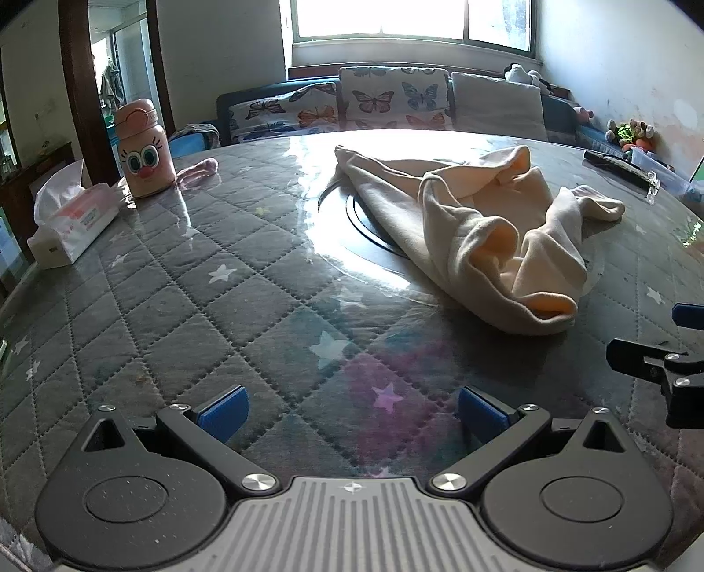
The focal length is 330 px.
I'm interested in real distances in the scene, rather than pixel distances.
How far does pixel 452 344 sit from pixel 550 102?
220.0 cm

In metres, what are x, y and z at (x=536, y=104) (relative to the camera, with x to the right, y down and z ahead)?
(1.082, -1.220, 1.454)

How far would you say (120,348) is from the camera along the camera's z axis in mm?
185

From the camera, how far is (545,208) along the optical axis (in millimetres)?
306

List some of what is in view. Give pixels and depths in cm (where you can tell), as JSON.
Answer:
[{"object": "pink cartoon bottle", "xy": [143, 150], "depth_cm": 34.6}, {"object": "tissue pack", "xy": [70, 224]}, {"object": "dark round disc", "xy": [375, 220], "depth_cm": 29.3}, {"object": "butterfly-print sofa", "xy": [375, 103], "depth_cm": 148.5}, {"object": "round table", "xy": [211, 317], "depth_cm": 20.5}, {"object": "crumpled cream garment", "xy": [493, 237], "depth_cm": 19.0}]

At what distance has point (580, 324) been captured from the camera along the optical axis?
0.630 feet

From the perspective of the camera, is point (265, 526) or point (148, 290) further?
point (148, 290)

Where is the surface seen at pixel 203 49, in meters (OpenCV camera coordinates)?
(-0.896, -1.535, 1.324)

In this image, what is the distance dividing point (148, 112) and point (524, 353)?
0.514 meters

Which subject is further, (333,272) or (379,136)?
(379,136)

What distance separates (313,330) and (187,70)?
6.973 ft

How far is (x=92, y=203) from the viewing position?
301 millimetres

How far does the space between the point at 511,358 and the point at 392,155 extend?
14.26 inches

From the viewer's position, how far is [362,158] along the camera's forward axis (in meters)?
0.365

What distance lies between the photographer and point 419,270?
235 mm

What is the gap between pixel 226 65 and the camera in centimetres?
142.5

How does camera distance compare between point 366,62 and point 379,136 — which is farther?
point 366,62

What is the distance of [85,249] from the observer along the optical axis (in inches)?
11.68
